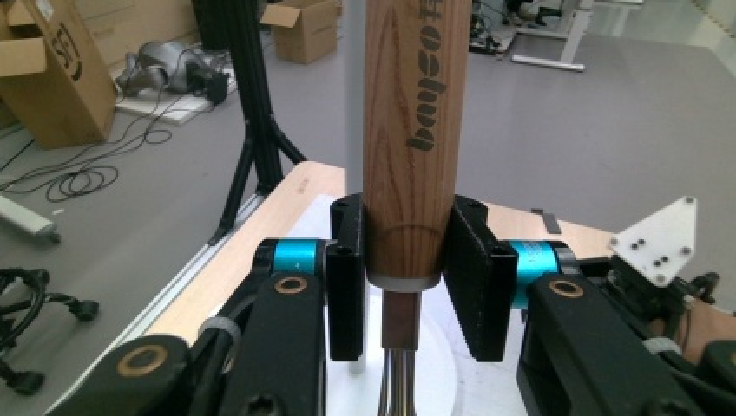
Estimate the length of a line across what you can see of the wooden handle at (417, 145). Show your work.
True size ≈ 2.2 cm
Edges: (365, 144), (457, 146)
Size in the image = √((457 - 365)² + (146 - 144)²) = 92 px
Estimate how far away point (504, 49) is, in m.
2.749
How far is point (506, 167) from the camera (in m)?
1.741
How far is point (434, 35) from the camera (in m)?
0.080
